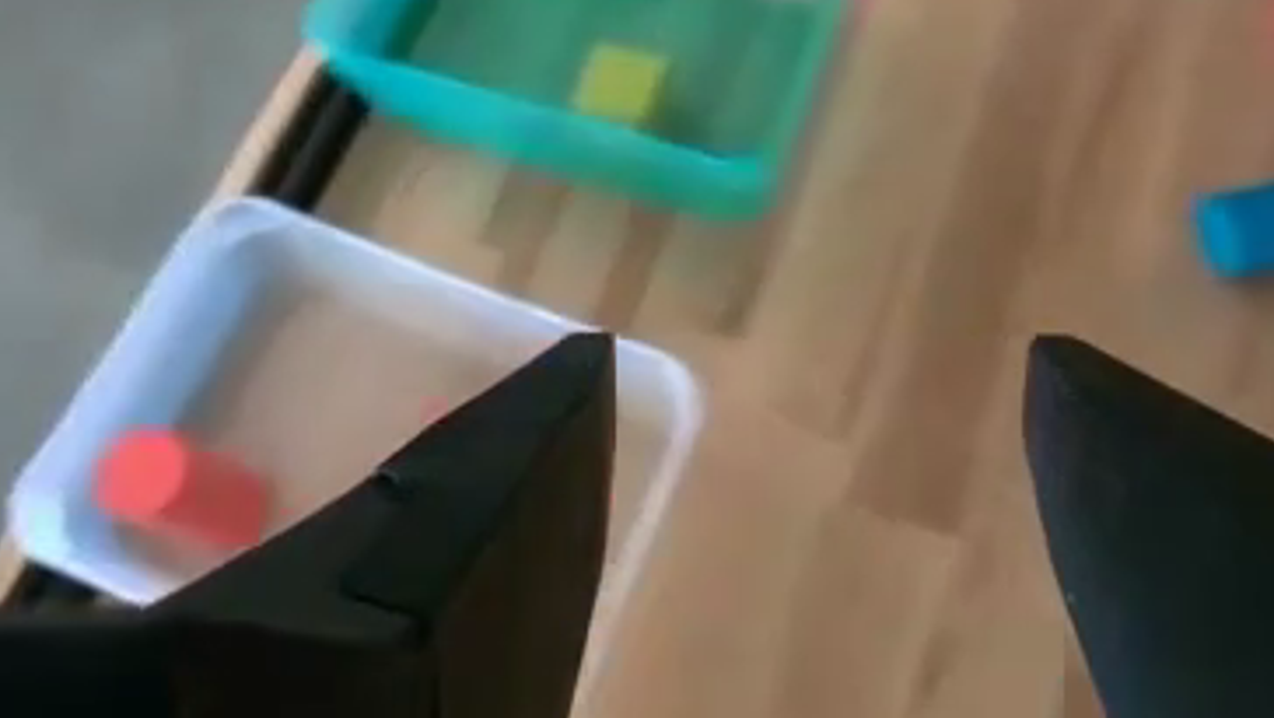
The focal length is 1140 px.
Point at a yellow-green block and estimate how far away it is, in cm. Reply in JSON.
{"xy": [624, 82], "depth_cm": 43.5}
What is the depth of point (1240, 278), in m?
0.419
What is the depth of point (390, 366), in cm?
42.0
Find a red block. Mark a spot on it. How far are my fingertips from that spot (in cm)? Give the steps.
Where the fingertips would meet: at (841, 395), depth ≈ 11.0 cm
Red block: at (180, 485), depth ≈ 34.6 cm
Forward = object depth - fingertip depth = 34.6 - 11.0 = 23.6 cm
Right of the fingertips ≈ -18.1 cm
Down from the fingertips ≈ 6.9 cm
Distance = √(forward² + right² + down²) = √(23.6² + (-18.1)² + 6.9²) = 30.5 cm
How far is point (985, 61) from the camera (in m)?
0.469
